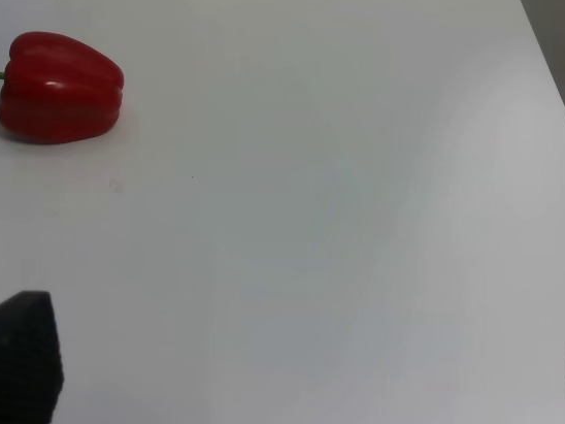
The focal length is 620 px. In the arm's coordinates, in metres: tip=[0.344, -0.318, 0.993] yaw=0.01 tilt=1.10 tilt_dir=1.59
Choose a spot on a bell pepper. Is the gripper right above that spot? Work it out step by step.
Bell pepper: pixel (61, 94)
Going straight down, the gripper lands: below the picture
Error right in the picture ≈ -0.185 m
Error up in the picture ≈ 0.292 m
Picture right, in the arm's axes = (cos(yaw), sin(yaw)) = (cos(0.01), sin(0.01)) = (1.000, 0.010)
Picture up, in the arm's axes = (-sin(yaw), cos(yaw)) = (-0.010, 1.000)
Move = error right × picture right + error up × picture up = -0.185 × (1.000, 0.010) + 0.292 × (-0.010, 1.000) = (-0.188, 0.290) m
Target = tip + move = (0.344, -0.318) + (-0.188, 0.290) = (0.156, -0.028) m
Length of the move = √((-0.188)² + 0.290²) = 0.346 m
Lined up (within 0.02 m)? 0.346 ≥ 0.02, so no
